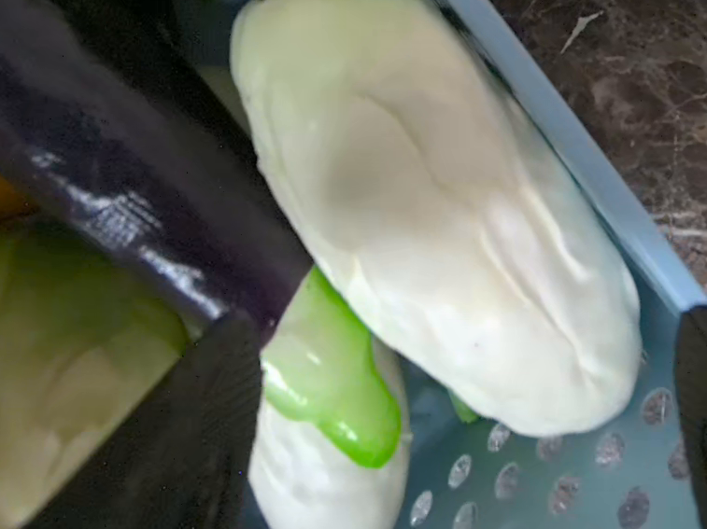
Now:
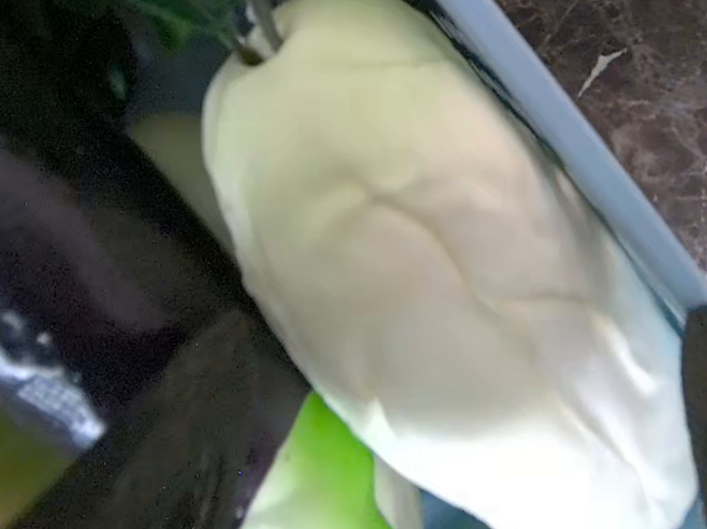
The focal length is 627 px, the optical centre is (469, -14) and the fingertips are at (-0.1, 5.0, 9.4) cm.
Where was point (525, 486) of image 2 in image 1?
[474, 342]
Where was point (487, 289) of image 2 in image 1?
[441, 168]
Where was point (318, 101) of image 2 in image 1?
[312, 18]
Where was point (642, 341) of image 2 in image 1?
[576, 236]
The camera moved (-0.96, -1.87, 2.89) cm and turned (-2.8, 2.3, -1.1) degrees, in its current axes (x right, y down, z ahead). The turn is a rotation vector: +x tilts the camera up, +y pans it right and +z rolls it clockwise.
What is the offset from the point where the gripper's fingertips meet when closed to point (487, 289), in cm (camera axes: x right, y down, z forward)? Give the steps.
Match in image 1: (441, 168)
Lens distortion: small
Without the rotation = (441, 168) rotated by (2.8, -2.3, 1.1) degrees = (413, 135)
Parallax in y = 135 - 289 = -154 px
Pixels from centre = 135 - (-14) = 149 px
Depth = (focal length * move down - pixels from centre * move ahead) / parallax = (627 * (-1.87) - 149 * 2.89) / (-154) = (-1172.49 - 430.61) / (-154) = -1603.1 / (-154) = 10.4 cm
Right of the camera ≈ 0.3 cm
Down from the camera ≈ 4.7 cm
From the fingertips = (right, down, depth) - fingertips = (0.3, 4.7, 10.4) - (-0.1, 5.0, 9.4) = (0.4, -0.3, 1.0) cm
Between the fingers? maybe
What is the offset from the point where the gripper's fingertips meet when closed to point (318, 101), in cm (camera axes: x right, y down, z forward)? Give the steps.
Match in image 1: (312, 18)
Lens distortion: small
Without the rotation = (312, 18) rotated by (2.8, -2.3, 1.1) degrees = (285, -16)
Parallax in y = -16 - 101 = -117 px
Pixels from centre = -16 - (-14) = -2 px
Depth = (focal length * move down - pixels from centre * move ahead) / parallax = (627 * (-1.87) - (-2) * 2.89) / (-117) = (-1172.49 - (-5.78)) / (-117) = -1166.71 / (-117) = 10.0 cm
Right of the camera = (x - centre x) * depth / focal length = (318 - 469) * 10.0 / 627 = -2.4 cm
Down from the camera = (y - centre y) * depth / focal length = (101 - (-14)) * 10.0 / 627 = 1.8 cm
From the fingertips = (right, down, depth) - fingertips = (-2.4, 1.8, 10.0) - (-0.1, 5.0, 9.4) = (-2.3, -3.2, 0.6) cm
Between the fingers? no
